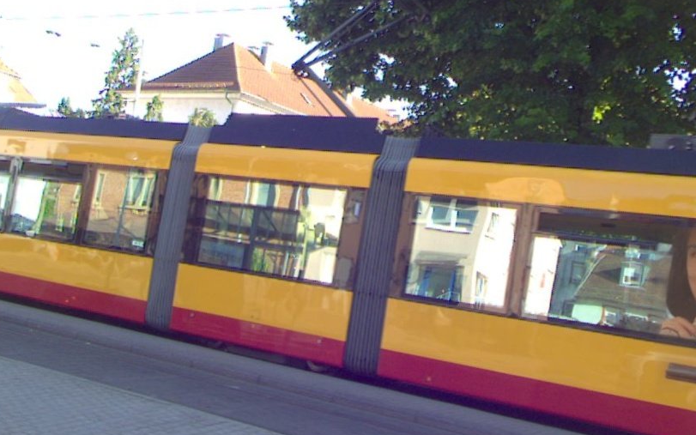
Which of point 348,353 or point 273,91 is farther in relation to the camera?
point 273,91

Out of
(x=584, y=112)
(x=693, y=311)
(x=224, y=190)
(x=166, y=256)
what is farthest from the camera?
(x=584, y=112)

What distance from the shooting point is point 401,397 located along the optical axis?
9.90 meters

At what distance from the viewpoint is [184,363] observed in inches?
406

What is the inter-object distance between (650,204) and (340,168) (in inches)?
154

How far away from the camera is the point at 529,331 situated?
985 centimetres

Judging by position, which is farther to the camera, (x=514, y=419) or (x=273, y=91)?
(x=273, y=91)

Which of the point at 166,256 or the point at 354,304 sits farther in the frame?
the point at 166,256

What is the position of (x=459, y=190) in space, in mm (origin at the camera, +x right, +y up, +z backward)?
(1354, 317, -10523)

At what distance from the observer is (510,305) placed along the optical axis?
999 cm

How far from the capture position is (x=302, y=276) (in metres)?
13.9

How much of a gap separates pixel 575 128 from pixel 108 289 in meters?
8.27

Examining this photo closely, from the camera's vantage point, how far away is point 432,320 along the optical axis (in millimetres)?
10419

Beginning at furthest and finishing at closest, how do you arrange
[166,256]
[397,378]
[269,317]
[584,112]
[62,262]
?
[584,112] → [62,262] → [166,256] → [269,317] → [397,378]

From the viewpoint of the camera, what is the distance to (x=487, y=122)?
48.6ft

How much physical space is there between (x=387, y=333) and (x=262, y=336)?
188cm

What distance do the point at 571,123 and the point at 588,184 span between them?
252 inches

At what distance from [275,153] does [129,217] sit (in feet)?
9.43

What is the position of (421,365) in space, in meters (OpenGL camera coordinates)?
(0.89, -1.75, -10.39)

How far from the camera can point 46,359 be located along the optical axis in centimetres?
936

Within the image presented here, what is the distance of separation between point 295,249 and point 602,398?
21.3 ft

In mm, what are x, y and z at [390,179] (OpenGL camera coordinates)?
(545, 462, -11021)

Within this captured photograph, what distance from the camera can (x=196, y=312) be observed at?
12.1m
